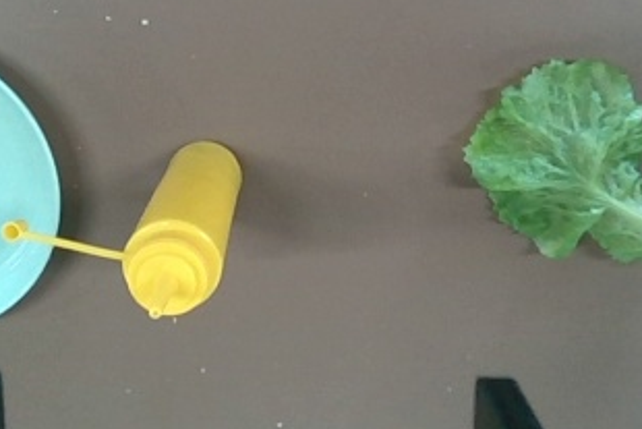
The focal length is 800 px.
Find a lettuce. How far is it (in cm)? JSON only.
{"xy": [574, 164], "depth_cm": 49.0}
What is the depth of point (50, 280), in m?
0.538
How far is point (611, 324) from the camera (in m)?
0.537
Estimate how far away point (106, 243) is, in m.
0.530
